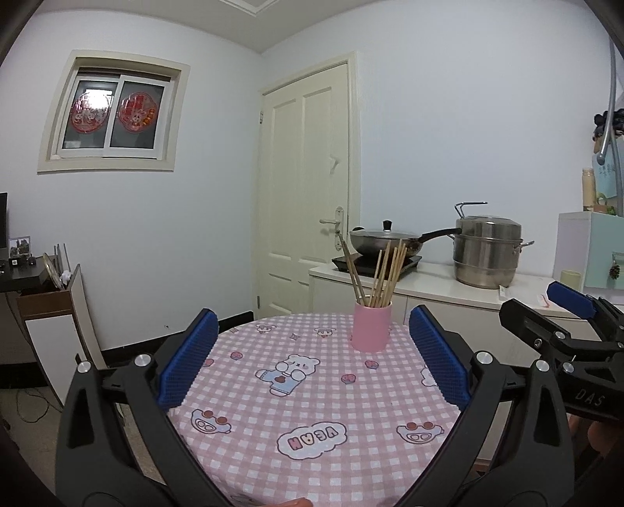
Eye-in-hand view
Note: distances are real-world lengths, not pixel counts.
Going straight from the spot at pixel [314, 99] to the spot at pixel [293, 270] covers 1.21 meters.
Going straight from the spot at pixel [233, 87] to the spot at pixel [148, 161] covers 0.95 meters.
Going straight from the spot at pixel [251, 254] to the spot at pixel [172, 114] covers 1.29 meters.
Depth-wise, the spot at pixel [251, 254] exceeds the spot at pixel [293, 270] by 0.29 meters.
